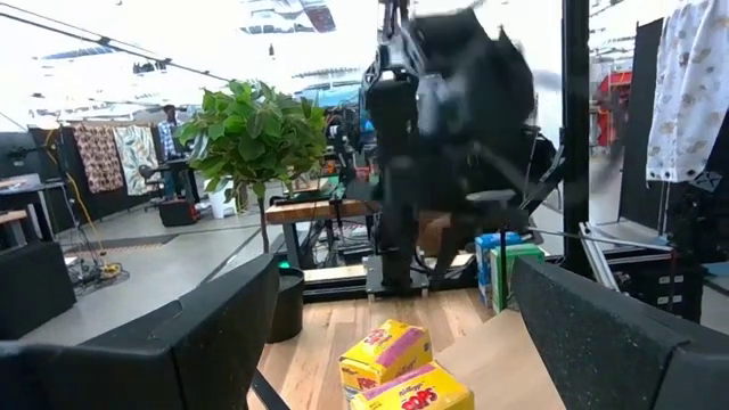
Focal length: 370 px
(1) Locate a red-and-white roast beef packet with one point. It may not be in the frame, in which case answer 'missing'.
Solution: missing
(2) Give the depth of pixel (79, 169) relative to the camera. I need it in feet. Leave out the unit.
Solution: 16.0
(3) is the potted plant at (256, 148) further away than 2.3 feet from cam
Yes or no? It may not be in the frame, in which case answer 'missing'.
Solution: No
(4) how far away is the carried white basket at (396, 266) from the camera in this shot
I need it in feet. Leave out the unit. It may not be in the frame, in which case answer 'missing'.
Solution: missing
